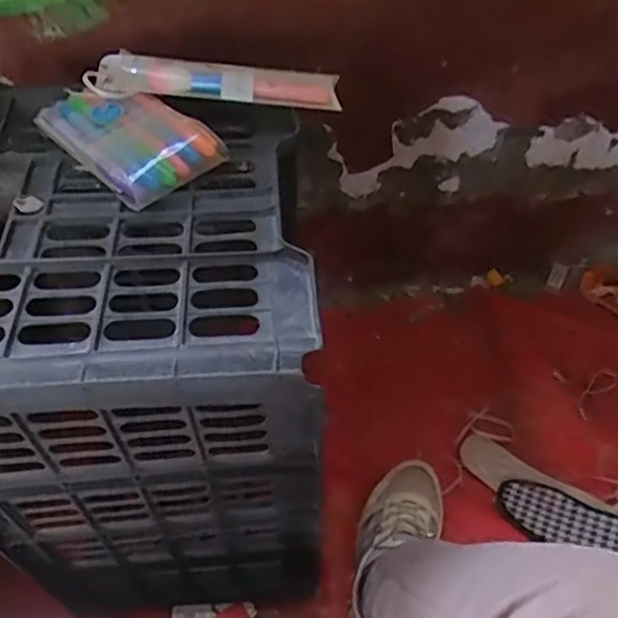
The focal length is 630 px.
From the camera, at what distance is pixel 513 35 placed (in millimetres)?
774

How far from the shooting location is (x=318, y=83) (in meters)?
0.536

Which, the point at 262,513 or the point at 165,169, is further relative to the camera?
the point at 262,513

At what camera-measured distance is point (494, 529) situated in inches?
30.88

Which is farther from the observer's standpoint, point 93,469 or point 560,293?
point 560,293

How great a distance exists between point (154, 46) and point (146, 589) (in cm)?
57.6

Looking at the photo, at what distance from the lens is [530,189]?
957mm

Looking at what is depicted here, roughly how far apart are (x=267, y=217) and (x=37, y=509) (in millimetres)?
295

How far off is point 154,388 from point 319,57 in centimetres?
49.9

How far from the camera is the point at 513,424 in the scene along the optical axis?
2.881 feet

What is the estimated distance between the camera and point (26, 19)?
620mm

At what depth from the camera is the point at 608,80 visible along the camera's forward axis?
822 millimetres

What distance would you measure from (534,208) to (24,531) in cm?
82.6

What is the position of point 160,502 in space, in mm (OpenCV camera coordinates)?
(-121, 158, 514)

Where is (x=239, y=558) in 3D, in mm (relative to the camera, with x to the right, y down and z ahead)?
(-70, 249, 630)

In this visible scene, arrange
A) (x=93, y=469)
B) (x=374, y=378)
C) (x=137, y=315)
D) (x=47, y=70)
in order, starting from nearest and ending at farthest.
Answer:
1. (x=137, y=315)
2. (x=93, y=469)
3. (x=47, y=70)
4. (x=374, y=378)

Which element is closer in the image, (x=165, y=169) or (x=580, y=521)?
(x=165, y=169)

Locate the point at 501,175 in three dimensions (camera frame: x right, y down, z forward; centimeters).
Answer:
(28.2, -19.5, 92.1)

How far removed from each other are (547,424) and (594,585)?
0.584m

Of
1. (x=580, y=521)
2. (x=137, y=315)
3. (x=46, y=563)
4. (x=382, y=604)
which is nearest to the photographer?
(x=137, y=315)

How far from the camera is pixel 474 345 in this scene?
97.9 cm

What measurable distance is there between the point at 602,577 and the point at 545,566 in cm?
3.7

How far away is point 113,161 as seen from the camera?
472 millimetres
